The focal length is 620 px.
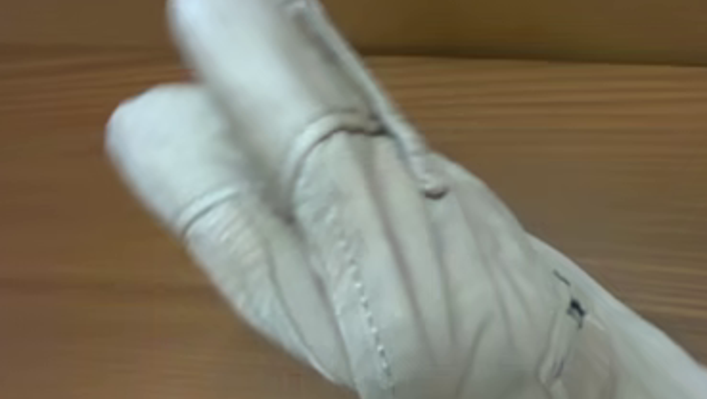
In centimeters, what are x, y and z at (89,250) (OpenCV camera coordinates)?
(-15.4, 3.1, 38.4)

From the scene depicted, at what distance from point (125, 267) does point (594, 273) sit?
0.266 metres

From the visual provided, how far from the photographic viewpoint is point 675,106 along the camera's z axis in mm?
358

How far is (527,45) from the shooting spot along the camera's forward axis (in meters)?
0.391

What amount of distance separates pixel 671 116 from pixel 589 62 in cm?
6.6

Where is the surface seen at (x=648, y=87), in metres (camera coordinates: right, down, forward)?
(0.182, -0.069, 0.367)

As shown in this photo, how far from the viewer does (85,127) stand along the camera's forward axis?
42.8 cm

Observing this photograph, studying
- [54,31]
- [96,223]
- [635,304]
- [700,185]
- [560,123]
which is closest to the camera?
[635,304]

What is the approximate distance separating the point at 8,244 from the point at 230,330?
0.157 meters

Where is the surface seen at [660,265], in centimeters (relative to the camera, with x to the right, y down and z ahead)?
(16.4, 3.5, 31.5)

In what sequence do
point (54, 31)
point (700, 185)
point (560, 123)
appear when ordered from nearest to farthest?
point (700, 185) → point (560, 123) → point (54, 31)

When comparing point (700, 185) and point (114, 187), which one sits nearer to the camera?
point (700, 185)

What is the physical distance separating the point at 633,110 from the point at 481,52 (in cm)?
10.3

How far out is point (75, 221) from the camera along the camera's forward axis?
395mm

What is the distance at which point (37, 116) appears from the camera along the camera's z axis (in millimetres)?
440

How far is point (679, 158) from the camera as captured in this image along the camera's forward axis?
342 millimetres

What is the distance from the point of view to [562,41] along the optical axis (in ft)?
1.264

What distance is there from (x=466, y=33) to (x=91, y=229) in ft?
0.849

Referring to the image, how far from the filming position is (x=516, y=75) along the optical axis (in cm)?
38.8

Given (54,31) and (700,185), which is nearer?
(700,185)

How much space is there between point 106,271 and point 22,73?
0.177m

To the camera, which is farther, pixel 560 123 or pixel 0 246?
pixel 0 246

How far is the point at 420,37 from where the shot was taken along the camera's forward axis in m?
0.400
